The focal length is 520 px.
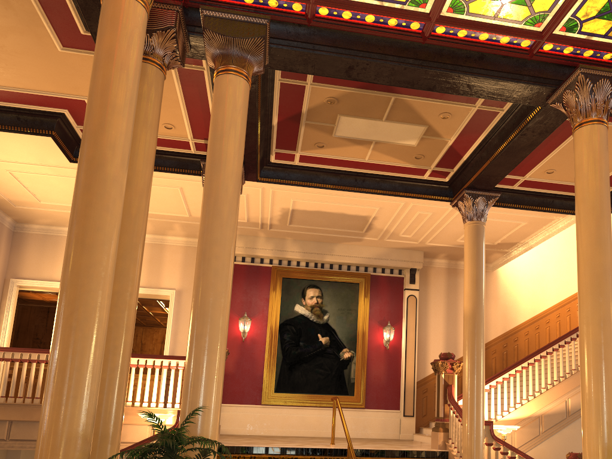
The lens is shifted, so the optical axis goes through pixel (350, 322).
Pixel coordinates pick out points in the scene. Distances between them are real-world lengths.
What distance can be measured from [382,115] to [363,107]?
32 centimetres

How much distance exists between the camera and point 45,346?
14253 mm

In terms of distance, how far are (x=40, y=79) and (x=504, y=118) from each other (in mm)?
6119

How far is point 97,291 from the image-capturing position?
377 centimetres

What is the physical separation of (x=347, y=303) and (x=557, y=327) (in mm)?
5968

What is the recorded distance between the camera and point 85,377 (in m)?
3.66

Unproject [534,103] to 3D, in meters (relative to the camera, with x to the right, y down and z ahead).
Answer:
(2.24, -2.65, 6.31)

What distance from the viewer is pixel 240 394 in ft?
40.9

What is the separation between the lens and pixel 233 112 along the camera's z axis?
5.00 m

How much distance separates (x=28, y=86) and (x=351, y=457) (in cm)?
683

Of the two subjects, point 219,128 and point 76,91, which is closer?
point 219,128

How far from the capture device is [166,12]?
4.91 m

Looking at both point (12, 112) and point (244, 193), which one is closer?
point (12, 112)

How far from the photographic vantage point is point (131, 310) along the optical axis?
463cm

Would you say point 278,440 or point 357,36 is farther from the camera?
point 278,440

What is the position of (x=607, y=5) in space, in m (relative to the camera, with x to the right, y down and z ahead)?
(2.54, -3.13, 5.15)

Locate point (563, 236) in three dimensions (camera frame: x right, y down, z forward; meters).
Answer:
(6.18, -2.46, 14.93)

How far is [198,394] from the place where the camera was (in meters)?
4.52

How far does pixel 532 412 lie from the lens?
32.2 ft

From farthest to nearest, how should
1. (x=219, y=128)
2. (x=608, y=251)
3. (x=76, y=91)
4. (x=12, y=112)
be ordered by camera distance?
(x=12, y=112)
(x=76, y=91)
(x=608, y=251)
(x=219, y=128)

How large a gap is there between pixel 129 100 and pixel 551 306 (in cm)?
1285

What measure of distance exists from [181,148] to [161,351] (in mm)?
10729

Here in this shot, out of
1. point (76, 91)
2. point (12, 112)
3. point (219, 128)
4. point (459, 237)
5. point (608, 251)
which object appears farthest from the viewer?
point (459, 237)
